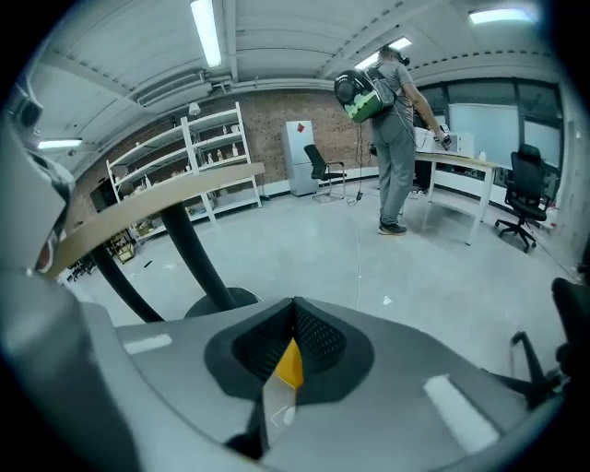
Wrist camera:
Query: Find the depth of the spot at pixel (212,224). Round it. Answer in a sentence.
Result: The depth of the spot at pixel (212,224) is 233 cm.
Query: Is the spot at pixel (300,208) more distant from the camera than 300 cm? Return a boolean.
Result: False
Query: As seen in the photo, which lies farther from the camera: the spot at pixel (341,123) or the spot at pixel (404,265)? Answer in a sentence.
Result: Depth comparison of the spot at pixel (341,123) and the spot at pixel (404,265): the farther is the spot at pixel (341,123).
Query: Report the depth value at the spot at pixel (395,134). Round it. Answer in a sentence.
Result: The estimated depth of the spot at pixel (395,134) from the camera is 83 cm.
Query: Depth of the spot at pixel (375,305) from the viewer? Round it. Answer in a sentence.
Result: From the lens, the spot at pixel (375,305) is about 66 cm away.
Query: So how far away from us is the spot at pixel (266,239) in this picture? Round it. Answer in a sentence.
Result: The depth of the spot at pixel (266,239) is 153 cm.
